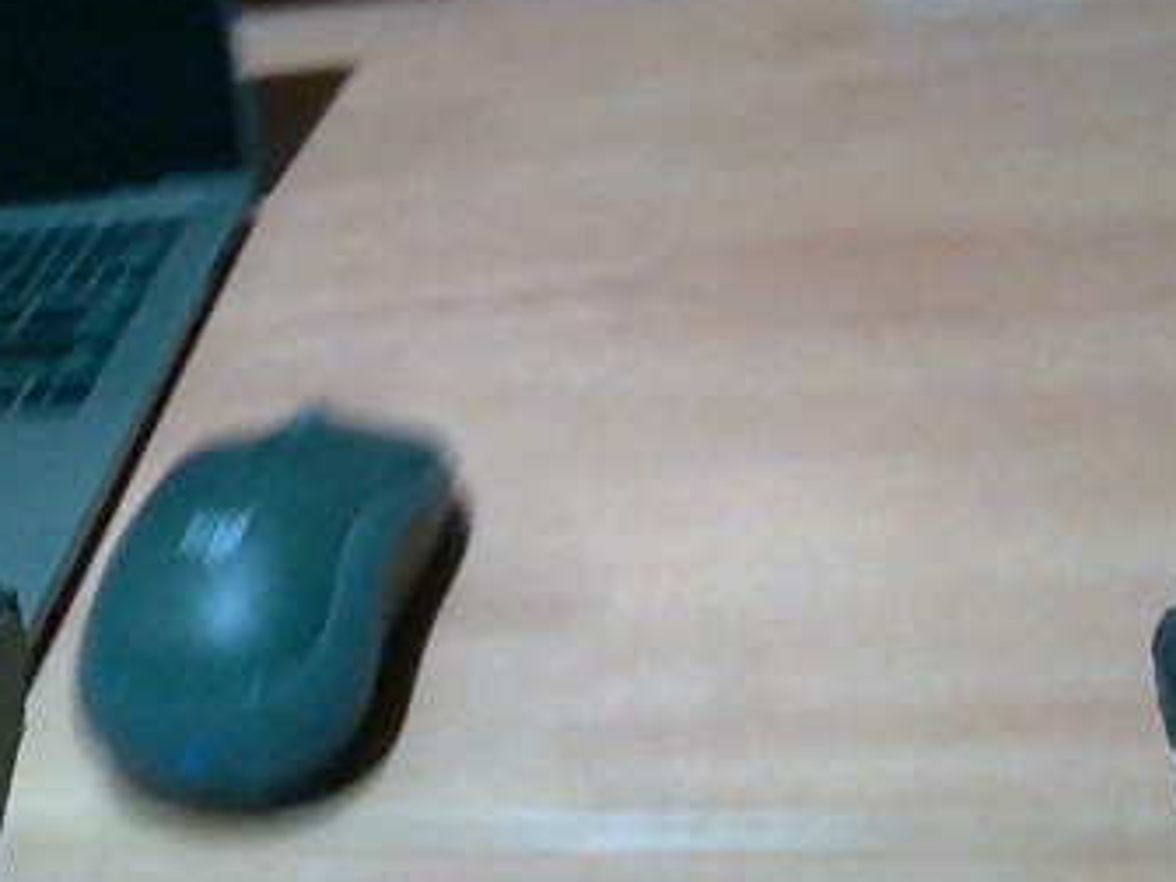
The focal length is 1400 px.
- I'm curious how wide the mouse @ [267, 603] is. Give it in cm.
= 6
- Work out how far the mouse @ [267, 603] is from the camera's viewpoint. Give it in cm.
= 24
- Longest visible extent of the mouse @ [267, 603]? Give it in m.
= 0.08
